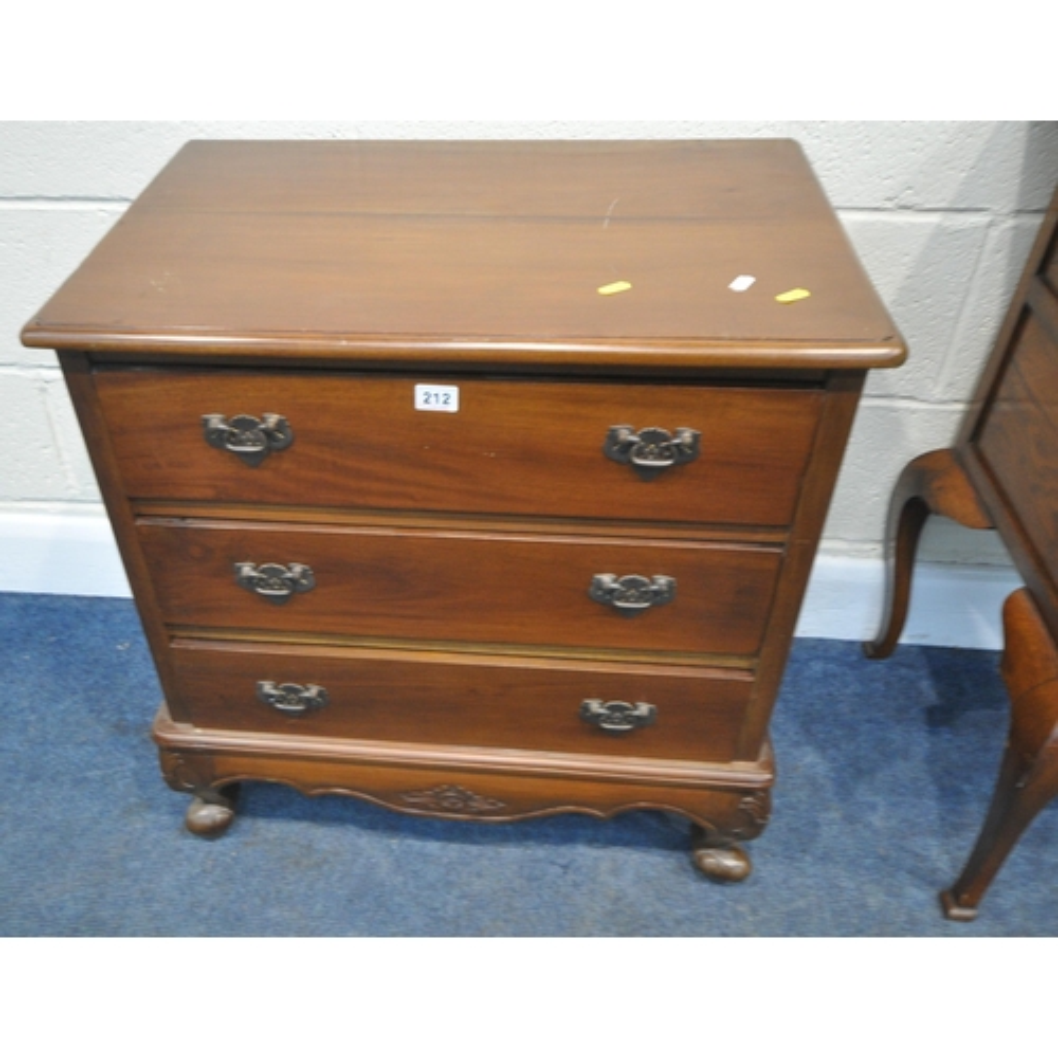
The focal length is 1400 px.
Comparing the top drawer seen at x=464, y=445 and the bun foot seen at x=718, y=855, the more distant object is the bun foot.
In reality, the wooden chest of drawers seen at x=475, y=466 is 0.69 meters wide.
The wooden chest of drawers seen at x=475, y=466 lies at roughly 1.25 meters from the camera.
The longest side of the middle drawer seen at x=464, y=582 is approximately 0.59 meters.
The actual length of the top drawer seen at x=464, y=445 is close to 0.62 meters.
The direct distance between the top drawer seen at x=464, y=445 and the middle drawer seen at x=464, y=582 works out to 0.16 meters.
